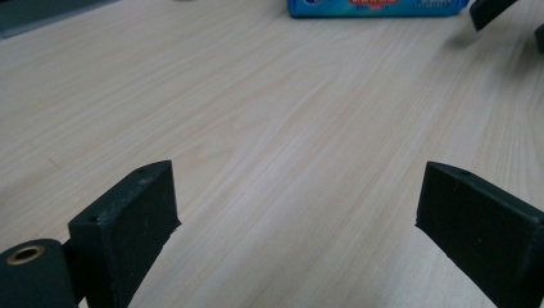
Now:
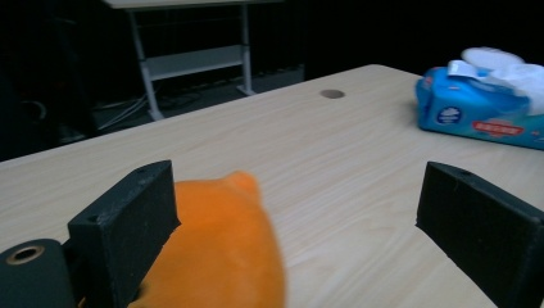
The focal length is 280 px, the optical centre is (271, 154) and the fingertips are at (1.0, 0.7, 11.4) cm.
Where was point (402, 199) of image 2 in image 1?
[253, 108]
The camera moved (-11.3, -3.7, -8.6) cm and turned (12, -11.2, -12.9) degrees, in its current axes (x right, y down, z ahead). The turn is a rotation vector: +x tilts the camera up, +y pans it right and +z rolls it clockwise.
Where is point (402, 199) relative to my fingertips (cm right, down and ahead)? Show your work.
In image 1: (253, 108)
Lens distortion: small
Corrected for the turn = (253, 108) rotated by (-12, 11.2, 12.9) degrees = (312, 170)
Parallax in x = 312 − 402 = -90 px
Pixels from centre = 312 − 271 = 41 px
Depth = (focal length × move right − pixels from centre × move ahead) / parallax = (280 × (-11.3) − 41 × (-8.6)) / (-90) = (-3164 − (-352.6)) / (-90) = -2811.4 / (-90) = 31.2 cm
Right of the camera = (x − centre x) × depth / focal length = (402 − 271) × 31.2 / 280 = 14.6 cm
Down from the camera = (y − centre y) × depth / focal length = (199 − 154) × 31.2 / 280 = 5.0 cm
From the fingertips = (right, down, depth) − fingertips = (14.6, 5.0, 31.2) − (1.0, 0.7, 11.4) = (13.6, 4.3, 19.8) cm
Between the fingers? no
